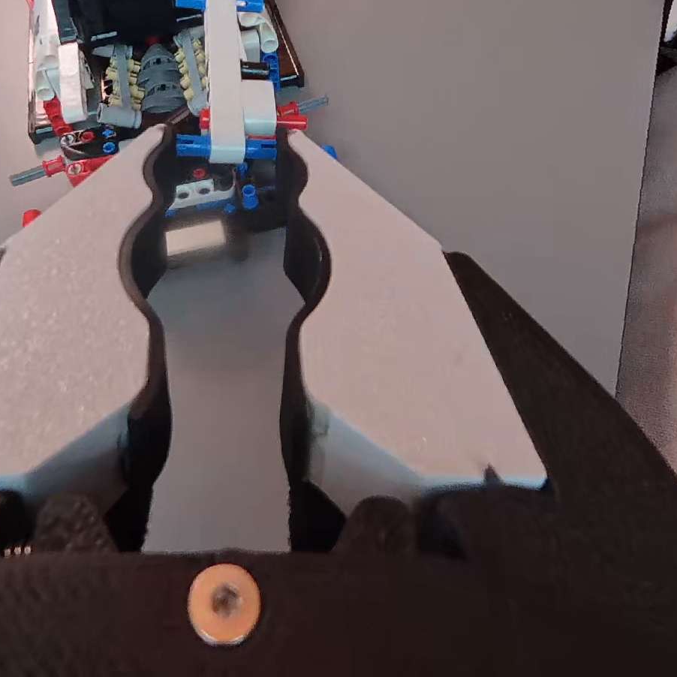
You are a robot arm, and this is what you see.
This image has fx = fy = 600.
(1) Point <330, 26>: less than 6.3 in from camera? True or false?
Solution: False.
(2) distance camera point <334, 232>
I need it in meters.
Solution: 0.099 m.
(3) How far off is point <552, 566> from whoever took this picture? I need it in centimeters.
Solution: 6.8 cm.
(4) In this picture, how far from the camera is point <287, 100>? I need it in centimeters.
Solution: 25.8 cm.
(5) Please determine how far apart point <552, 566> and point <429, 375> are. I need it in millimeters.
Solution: 23 mm.
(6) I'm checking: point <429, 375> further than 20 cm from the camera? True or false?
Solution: False.
